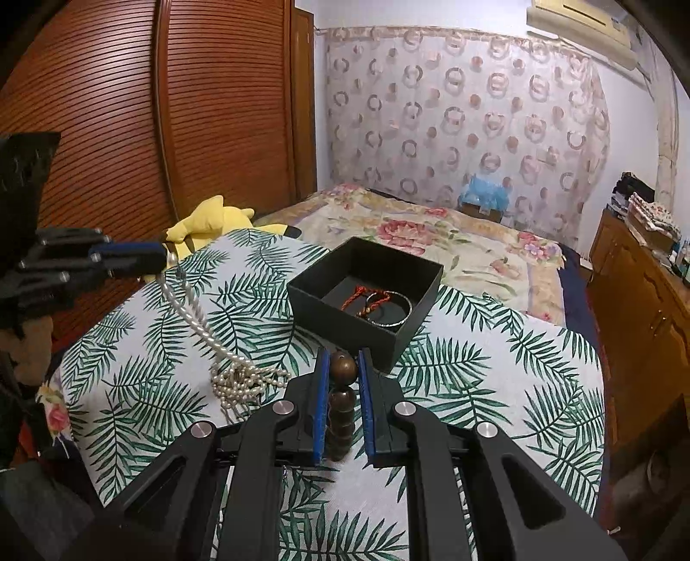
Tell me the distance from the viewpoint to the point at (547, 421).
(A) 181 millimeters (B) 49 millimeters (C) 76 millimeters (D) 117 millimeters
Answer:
A
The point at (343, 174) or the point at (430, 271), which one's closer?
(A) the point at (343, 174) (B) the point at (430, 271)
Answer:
B
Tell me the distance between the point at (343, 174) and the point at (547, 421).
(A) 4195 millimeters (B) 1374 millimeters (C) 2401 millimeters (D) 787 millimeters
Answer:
C
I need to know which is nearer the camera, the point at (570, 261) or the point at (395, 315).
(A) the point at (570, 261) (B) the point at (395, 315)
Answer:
B
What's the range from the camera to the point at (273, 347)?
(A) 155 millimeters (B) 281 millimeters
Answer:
B
